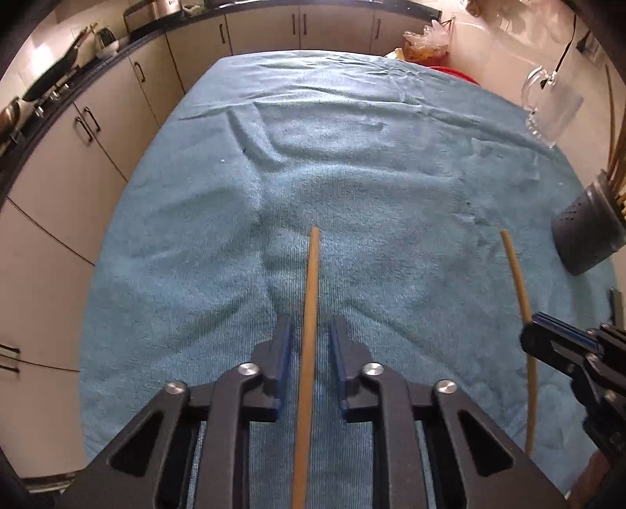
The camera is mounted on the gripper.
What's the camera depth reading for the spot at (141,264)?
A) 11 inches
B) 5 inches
B) 5 inches
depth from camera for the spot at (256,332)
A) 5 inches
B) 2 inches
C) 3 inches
A) 5 inches
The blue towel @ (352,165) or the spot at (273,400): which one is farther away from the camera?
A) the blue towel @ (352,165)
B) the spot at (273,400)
A) the blue towel @ (352,165)
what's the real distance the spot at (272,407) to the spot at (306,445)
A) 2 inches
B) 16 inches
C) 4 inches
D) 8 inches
A) 2 inches
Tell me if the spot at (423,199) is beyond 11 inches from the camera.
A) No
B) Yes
A) No
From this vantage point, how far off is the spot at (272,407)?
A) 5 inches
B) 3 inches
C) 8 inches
B) 3 inches
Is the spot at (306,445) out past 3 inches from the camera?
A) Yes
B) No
A) Yes
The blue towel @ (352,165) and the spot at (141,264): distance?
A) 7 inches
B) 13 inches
A) 7 inches
